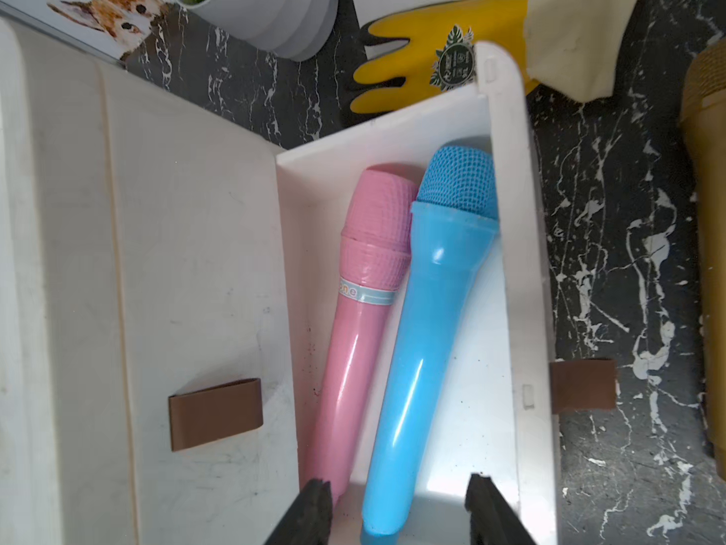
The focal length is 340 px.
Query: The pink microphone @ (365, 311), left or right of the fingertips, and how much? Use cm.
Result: It comes to 2.3 cm to the left.
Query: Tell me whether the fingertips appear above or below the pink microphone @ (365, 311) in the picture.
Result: In the picture, the fingertips are below the pink microphone @ (365, 311).
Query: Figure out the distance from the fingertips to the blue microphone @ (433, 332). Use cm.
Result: About 10.0 cm from the blue microphone @ (433, 332).
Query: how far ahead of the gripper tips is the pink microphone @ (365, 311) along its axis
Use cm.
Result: 12.0 cm forward.
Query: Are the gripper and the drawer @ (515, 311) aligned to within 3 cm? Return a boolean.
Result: False
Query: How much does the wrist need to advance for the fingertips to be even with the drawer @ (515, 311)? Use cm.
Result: Around 5.8 cm forward.
